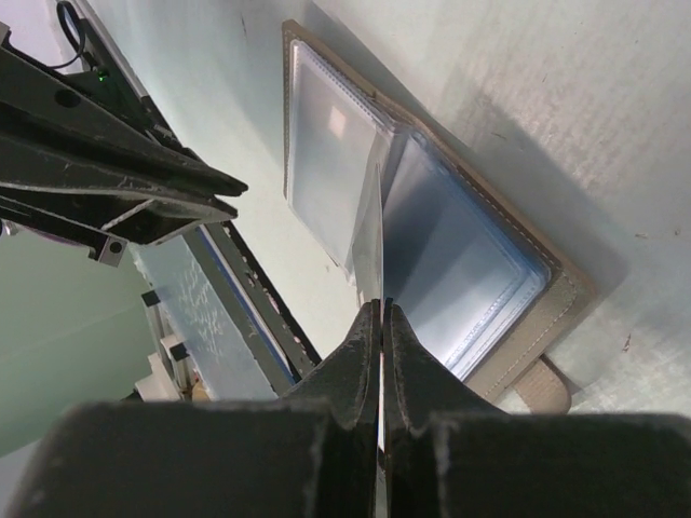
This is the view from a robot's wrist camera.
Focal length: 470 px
[request] which one is more distant the open wallet seen at column 465, row 269 or the held card seen at column 379, row 239
[reply] Farther: the held card
[request] So is the point at column 227, row 117 further from the camera than 60 cm, would you say? (Y/N)
[reply] N
[request] Can you tell me whether the point at column 16, row 409 or the point at column 642, row 362 is closer to the camera?
[reply] Pretty sure it's the point at column 642, row 362.
[request] Work out how far the point at column 52, row 398 is from the camera's viewpoint.
[reply] It's roughly 174.2 cm from the lens.
[request] Now find how far the held card seen at column 379, row 239 is from the point at column 341, row 82.
[reply] Estimated: 6.0 cm.
